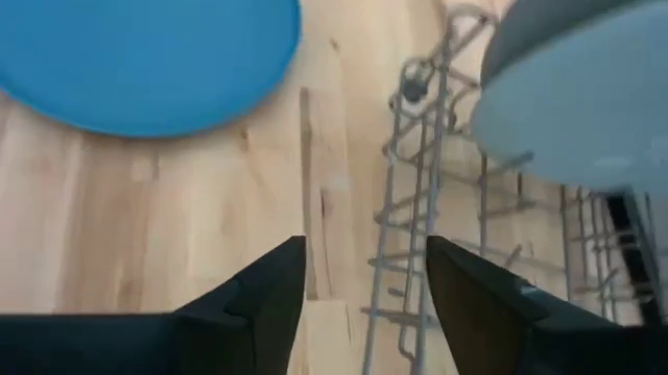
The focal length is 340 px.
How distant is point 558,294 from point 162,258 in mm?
365

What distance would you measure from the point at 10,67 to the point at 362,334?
34.3 centimetres

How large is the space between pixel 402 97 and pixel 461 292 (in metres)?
0.299

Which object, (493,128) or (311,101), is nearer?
(493,128)

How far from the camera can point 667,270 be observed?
0.368 metres

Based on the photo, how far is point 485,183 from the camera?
34.7 cm

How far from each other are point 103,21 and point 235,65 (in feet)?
0.376

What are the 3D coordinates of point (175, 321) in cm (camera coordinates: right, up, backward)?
(-1.7, -1.4, -3.5)

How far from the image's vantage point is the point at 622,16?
0.489 ft

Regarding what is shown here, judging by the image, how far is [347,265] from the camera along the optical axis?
284mm

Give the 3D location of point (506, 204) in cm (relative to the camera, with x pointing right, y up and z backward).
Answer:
(17.7, -1.6, -34.7)

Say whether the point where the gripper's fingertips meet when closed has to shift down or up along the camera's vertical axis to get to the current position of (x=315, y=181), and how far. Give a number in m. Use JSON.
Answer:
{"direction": "up", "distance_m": 0.025}

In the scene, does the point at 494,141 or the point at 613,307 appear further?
the point at 613,307

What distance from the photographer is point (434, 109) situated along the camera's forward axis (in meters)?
0.356

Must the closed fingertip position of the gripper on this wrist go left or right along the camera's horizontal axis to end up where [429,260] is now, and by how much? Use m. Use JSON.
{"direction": "right", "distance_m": 0.019}

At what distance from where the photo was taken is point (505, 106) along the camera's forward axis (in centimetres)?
22.0

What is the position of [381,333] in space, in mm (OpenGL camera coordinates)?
(38, -119, -276)

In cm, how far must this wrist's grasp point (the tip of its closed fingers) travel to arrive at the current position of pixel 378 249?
19.1

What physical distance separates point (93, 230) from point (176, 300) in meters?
0.079

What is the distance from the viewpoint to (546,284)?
13.05 inches

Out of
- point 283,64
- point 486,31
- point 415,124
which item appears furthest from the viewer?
point 486,31

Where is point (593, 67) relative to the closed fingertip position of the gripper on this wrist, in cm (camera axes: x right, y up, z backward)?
(12.6, 8.4, -6.7)

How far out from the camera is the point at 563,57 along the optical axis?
176mm

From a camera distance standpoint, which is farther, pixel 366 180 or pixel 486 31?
pixel 486 31

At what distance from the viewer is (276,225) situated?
27.8 cm

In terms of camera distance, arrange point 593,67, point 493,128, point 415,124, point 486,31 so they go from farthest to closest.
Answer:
point 486,31, point 415,124, point 493,128, point 593,67

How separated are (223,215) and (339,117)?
141 millimetres
